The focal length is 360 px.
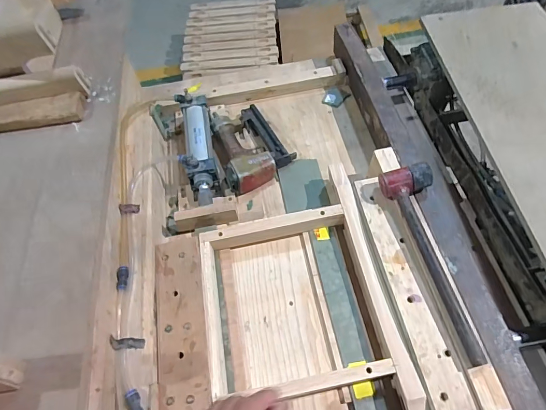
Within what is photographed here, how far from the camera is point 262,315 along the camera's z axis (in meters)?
0.626

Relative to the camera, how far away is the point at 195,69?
1.799 meters

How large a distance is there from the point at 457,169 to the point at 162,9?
2.121 m

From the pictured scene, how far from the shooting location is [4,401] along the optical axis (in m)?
0.445

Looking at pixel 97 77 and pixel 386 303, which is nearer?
pixel 386 303

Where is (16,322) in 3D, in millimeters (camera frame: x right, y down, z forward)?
(-358, 164, 499)

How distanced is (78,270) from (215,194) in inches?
12.17

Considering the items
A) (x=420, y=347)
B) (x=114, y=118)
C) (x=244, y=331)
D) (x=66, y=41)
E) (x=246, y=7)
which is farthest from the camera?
(x=246, y=7)

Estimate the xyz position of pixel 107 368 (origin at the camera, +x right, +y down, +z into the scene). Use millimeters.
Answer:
(-236, 233, 508)

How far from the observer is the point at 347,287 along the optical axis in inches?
24.70

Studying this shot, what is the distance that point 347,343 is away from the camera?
0.578 m

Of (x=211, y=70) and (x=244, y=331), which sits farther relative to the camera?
(x=211, y=70)

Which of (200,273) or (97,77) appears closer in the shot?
(200,273)

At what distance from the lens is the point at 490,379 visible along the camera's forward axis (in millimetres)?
494

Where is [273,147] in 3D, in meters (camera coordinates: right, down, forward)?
(0.001, -0.128, 0.799)

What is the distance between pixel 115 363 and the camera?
526mm

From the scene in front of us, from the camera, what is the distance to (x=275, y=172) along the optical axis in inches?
30.89

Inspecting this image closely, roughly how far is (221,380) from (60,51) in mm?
792

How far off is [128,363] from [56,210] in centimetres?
27.6

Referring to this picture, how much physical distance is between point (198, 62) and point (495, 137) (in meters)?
1.528

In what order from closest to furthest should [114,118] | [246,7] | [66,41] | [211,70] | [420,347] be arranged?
[420,347] → [114,118] → [66,41] → [211,70] → [246,7]

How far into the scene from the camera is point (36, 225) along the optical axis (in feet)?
1.923

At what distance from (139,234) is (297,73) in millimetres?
554
